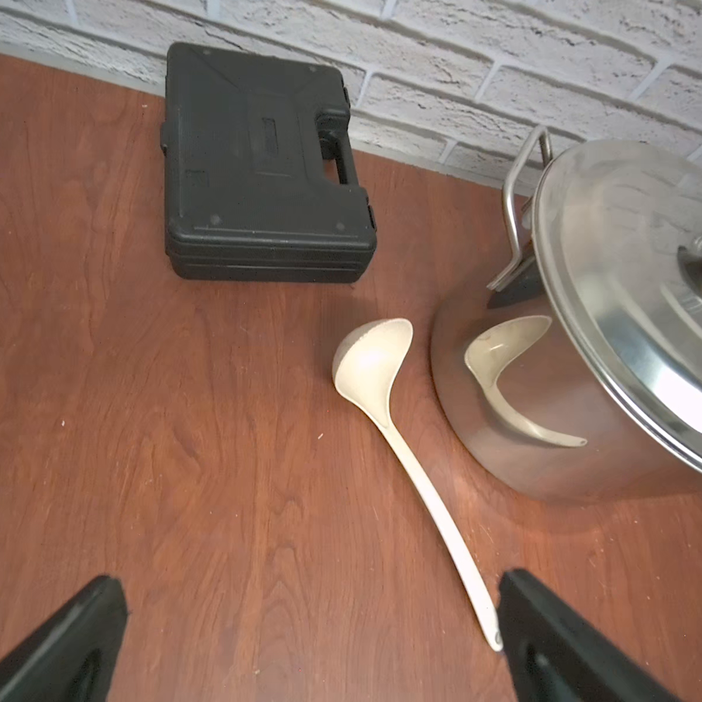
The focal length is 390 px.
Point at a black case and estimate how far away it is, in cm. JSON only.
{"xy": [261, 220], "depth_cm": 33.5}
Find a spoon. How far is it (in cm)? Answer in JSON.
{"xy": [371, 352], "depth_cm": 33.2}
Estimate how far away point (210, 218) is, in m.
0.324
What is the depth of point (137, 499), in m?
0.299
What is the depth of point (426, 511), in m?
0.346
